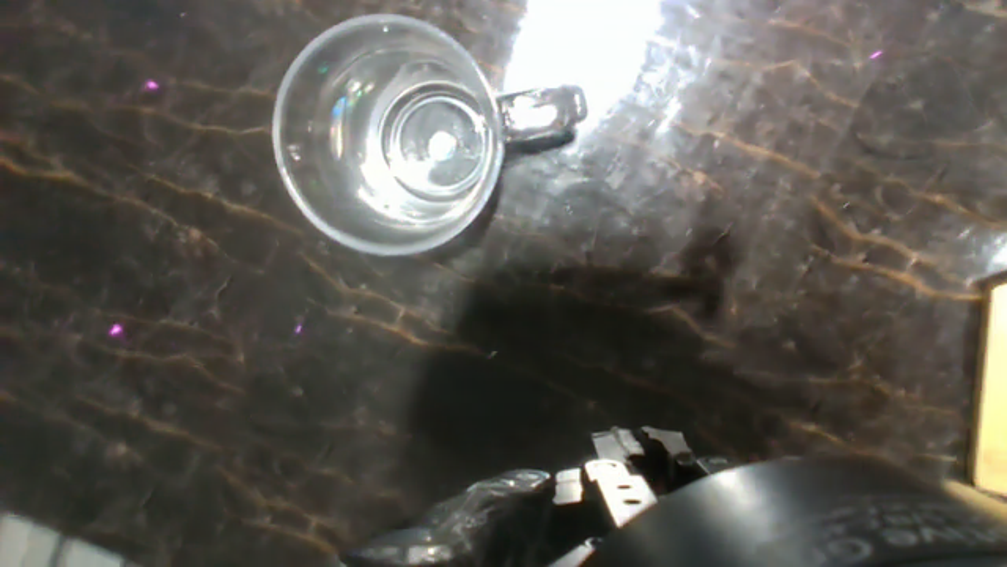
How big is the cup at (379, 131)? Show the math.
Physical size ≈ 9.1 cm
Edge pixels: (280, 89), (496, 181)
Apparent size = √((496 - 280)² + (181 - 89)²) = 235 px
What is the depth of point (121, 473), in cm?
45.5
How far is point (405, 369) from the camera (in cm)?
43.3
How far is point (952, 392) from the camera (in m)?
0.418
